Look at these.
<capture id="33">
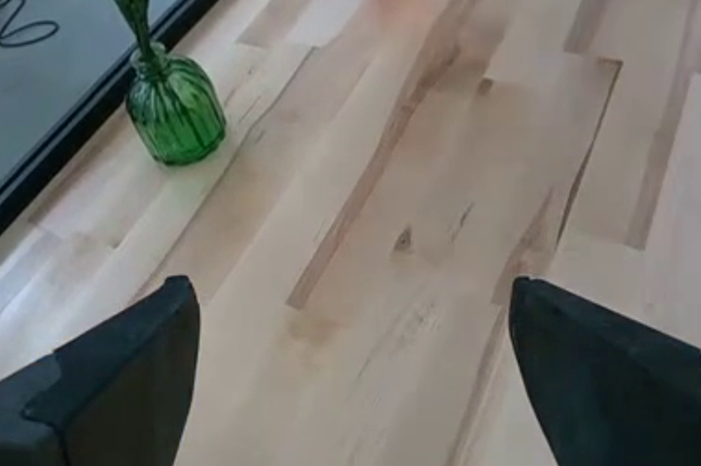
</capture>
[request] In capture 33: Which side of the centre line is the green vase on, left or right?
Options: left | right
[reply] left
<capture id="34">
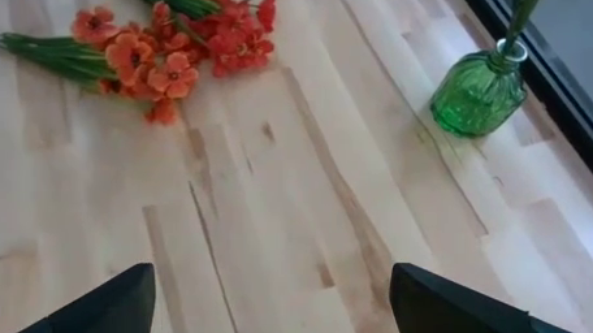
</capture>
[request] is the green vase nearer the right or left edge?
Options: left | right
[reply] right
